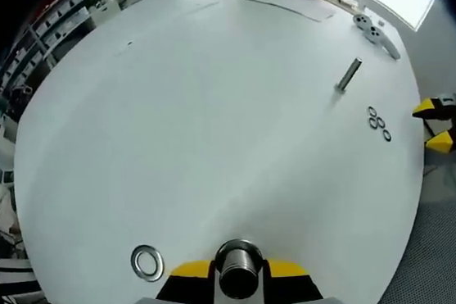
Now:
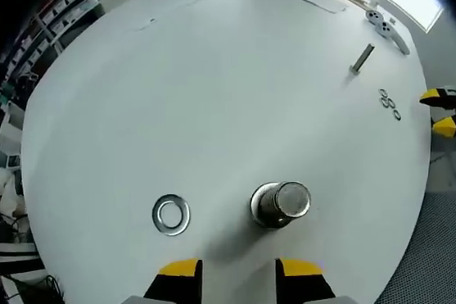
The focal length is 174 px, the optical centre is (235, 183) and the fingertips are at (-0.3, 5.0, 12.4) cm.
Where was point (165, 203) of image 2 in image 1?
[140, 253]
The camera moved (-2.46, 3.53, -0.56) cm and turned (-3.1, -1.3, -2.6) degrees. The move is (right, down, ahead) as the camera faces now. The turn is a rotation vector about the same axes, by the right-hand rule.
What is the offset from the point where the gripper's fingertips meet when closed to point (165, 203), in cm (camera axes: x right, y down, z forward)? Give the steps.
In image 1: (140, 253)
Lens distortion: too large to triangulate
Depth by eye ≈ 14.8 cm
Right of the camera ≈ -6.4 cm
Down from the camera ≈ 1.8 cm
From the fingertips = (right, down, depth) - fingertips = (-6.4, 1.8, 14.8) - (-0.3, 5.0, 12.4) = (-6.1, -3.2, 2.4) cm
Between the fingers? no
